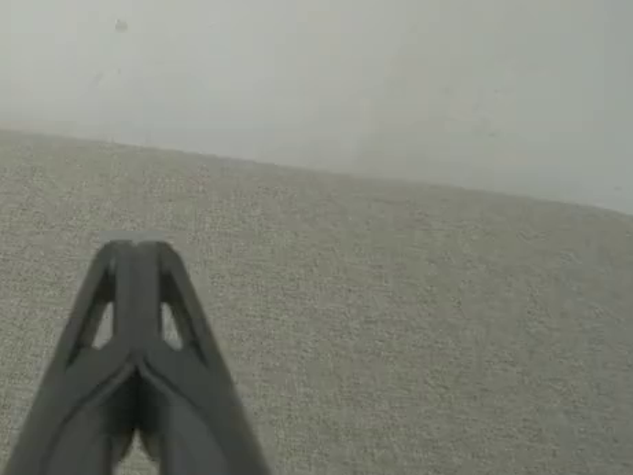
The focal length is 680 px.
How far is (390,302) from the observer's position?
371 mm

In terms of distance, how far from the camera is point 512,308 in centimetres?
39.7

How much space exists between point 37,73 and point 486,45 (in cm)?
36.7

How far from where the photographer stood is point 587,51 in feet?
1.868

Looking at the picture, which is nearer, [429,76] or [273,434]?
[273,434]

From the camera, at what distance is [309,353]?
1.063 feet

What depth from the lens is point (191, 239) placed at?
1.226 ft

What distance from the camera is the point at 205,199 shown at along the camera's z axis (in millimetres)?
414

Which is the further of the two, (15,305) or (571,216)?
(571,216)

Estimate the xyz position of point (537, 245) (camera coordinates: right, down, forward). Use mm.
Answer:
(131, 3, 464)

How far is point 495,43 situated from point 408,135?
0.100 m

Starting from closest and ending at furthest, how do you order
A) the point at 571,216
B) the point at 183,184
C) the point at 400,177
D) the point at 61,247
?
1. the point at 61,247
2. the point at 183,184
3. the point at 571,216
4. the point at 400,177

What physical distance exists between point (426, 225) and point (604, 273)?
0.103 metres

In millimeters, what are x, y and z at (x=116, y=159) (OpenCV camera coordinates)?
(-131, -50, 430)

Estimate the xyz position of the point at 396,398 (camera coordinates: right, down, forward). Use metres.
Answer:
(0.032, 0.069, 0.317)

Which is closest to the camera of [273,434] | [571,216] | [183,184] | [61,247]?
[273,434]

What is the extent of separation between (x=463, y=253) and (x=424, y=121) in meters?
0.201

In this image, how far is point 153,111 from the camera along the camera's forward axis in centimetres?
57.5

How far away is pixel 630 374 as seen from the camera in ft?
1.235

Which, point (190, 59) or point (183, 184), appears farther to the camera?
point (190, 59)

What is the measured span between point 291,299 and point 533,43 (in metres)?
0.329

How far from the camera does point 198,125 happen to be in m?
0.586

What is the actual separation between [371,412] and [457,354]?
0.064 meters
